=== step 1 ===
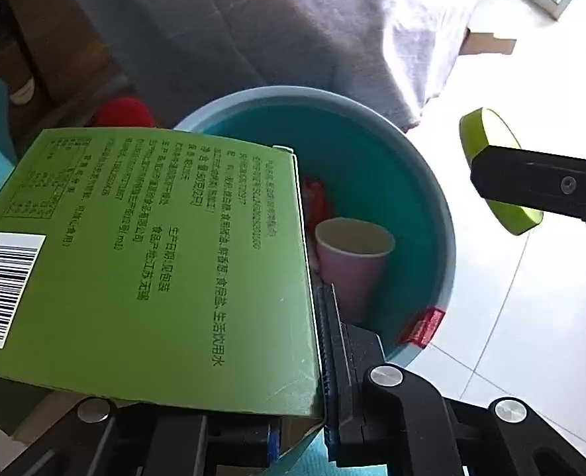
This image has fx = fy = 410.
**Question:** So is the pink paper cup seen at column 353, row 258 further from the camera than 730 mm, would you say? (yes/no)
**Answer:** No

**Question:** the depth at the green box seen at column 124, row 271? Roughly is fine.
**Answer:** 88 mm from the camera.

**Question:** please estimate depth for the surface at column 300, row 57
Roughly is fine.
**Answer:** About 328 mm from the camera.

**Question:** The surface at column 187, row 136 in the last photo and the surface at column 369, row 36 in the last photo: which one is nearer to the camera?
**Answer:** The surface at column 187, row 136 in the last photo is closer to the camera.

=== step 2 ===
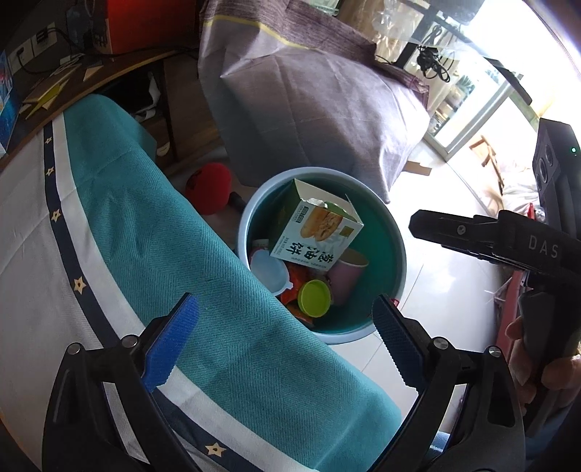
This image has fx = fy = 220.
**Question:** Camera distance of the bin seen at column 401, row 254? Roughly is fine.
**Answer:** 283 mm or so.

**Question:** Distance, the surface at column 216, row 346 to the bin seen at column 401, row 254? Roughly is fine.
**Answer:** Roughly 262 mm in a straight line.

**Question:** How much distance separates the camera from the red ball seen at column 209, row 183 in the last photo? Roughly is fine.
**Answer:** Approximately 605 mm.

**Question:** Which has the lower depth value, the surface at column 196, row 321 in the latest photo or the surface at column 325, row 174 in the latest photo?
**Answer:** That would be the surface at column 196, row 321 in the latest photo.

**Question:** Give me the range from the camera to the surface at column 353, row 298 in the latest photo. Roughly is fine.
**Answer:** Approximately 349 mm.

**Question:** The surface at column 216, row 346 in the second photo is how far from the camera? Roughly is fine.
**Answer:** 145 mm.

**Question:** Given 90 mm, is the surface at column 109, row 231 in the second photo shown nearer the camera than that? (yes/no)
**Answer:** No

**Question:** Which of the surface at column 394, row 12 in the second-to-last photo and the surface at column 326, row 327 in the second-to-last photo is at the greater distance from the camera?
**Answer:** The surface at column 394, row 12 in the second-to-last photo, by depth.

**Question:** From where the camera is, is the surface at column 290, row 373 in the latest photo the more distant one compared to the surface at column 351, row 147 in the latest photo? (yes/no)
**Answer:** No

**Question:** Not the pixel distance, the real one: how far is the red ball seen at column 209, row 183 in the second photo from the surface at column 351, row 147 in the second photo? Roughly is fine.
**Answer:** It's about 429 mm.

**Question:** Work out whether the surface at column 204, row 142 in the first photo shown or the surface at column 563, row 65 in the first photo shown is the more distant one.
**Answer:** the surface at column 563, row 65 in the first photo shown

